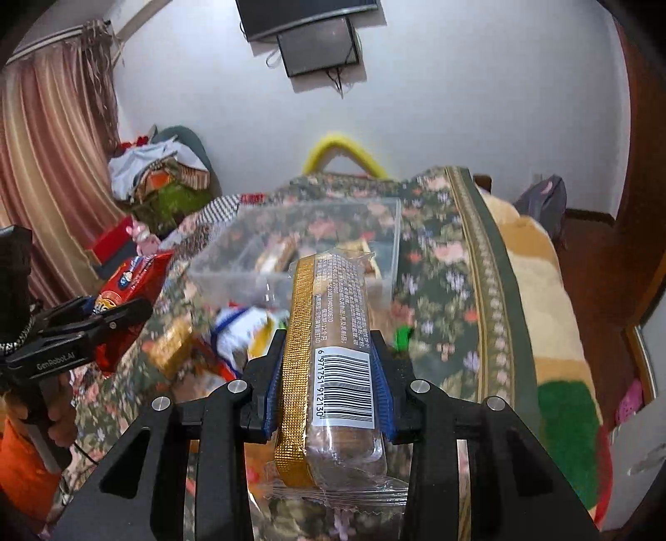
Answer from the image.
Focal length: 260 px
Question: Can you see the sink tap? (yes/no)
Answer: No.

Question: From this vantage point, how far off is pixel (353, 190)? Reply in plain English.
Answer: The camera depth at pixel (353, 190) is 67.9cm.

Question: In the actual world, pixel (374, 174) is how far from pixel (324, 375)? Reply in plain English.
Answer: The distance separating pixel (374, 174) and pixel (324, 375) is roughly 149.7cm.

